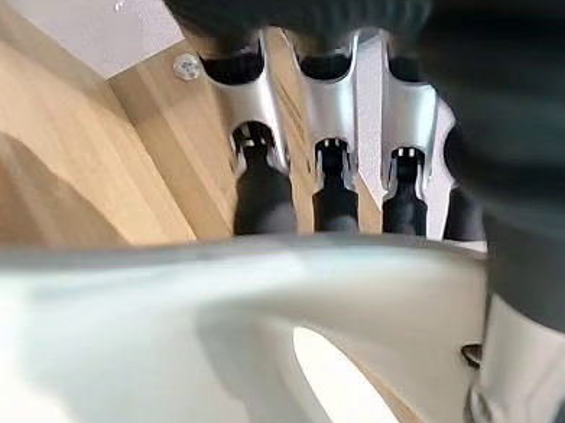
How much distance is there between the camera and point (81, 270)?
2.56 inches

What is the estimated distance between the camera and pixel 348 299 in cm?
7.7

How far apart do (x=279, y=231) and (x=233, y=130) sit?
0.114 ft

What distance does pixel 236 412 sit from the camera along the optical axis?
0.300ft

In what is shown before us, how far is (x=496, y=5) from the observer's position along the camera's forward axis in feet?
0.152

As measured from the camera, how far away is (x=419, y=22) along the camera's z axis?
5.8 centimetres

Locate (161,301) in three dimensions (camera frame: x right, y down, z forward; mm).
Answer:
(-18, 14, 69)

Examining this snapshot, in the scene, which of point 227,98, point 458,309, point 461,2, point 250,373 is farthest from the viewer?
point 227,98

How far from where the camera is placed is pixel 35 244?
0.093 meters

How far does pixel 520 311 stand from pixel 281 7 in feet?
0.190

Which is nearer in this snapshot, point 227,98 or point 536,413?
point 536,413

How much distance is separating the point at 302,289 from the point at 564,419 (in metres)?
0.046

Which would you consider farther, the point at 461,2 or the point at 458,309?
the point at 458,309

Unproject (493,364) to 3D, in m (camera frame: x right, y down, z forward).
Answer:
(0.033, 0.024, 0.063)

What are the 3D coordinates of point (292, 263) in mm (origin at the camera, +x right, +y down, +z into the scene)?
(2, 8, 67)

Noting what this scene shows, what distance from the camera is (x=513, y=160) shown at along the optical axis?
0.052 m

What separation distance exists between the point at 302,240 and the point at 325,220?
75 mm

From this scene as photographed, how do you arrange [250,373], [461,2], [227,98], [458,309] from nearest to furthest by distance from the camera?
[461,2] → [458,309] → [250,373] → [227,98]

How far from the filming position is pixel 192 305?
73 mm

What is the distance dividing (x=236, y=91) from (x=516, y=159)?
8.9cm

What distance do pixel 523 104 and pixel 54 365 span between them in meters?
0.067

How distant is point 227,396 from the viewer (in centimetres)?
8.8
